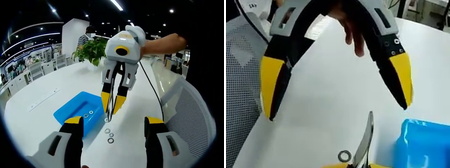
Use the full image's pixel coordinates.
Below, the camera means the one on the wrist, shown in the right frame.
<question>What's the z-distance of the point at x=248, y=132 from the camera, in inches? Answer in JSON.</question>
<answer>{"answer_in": 9.9}</answer>
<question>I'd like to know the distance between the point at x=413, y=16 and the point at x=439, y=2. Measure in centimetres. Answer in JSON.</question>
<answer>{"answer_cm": 136.3}</answer>
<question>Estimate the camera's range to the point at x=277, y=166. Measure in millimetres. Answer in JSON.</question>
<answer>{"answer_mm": 190}</answer>
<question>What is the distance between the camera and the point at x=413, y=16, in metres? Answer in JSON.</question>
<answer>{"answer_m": 2.757}</answer>
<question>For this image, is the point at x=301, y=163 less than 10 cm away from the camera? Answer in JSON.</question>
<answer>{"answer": false}</answer>
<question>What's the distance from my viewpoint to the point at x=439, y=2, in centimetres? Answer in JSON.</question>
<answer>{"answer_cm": 147.5}</answer>
